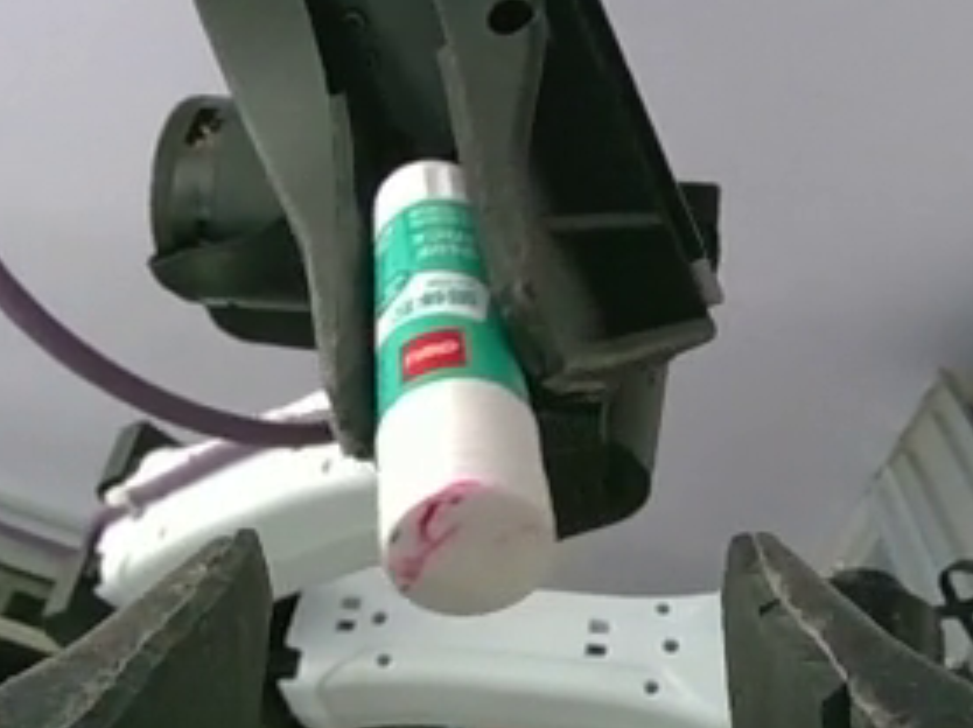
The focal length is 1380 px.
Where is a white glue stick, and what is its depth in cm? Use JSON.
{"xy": [470, 533], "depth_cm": 15.1}
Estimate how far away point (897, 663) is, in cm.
10.3
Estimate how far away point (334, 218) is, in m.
0.21
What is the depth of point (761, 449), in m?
0.83
